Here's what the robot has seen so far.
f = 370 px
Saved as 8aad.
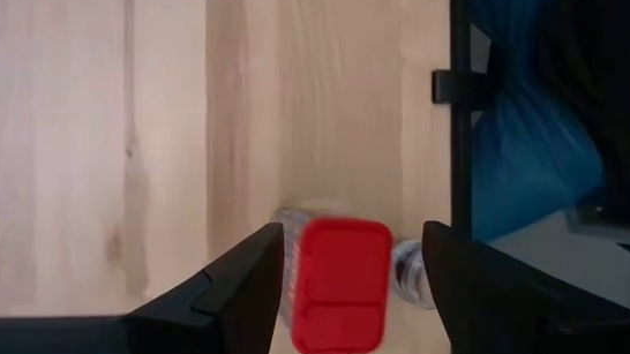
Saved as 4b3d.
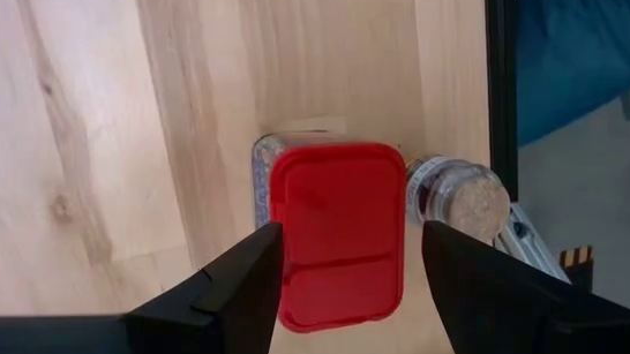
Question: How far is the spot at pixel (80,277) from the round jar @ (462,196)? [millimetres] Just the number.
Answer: 186

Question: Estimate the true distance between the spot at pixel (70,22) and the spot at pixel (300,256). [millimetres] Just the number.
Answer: 146

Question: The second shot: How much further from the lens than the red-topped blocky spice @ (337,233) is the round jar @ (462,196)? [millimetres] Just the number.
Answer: 37

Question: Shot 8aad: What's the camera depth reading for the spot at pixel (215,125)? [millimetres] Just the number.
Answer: 237

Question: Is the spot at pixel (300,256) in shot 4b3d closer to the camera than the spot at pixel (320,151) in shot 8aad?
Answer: yes

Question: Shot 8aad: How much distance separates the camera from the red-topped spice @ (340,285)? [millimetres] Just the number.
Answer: 177

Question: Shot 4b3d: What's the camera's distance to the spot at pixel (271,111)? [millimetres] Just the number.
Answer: 192

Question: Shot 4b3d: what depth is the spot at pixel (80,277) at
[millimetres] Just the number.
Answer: 183

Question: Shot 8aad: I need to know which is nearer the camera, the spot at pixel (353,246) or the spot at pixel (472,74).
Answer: spot at pixel (353,246)

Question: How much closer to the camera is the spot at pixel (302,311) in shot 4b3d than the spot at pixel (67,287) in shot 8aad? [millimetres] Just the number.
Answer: 84

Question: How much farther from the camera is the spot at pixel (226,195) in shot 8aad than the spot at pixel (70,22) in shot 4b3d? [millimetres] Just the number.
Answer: 76

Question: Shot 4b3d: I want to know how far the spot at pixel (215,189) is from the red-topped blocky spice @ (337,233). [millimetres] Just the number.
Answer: 91

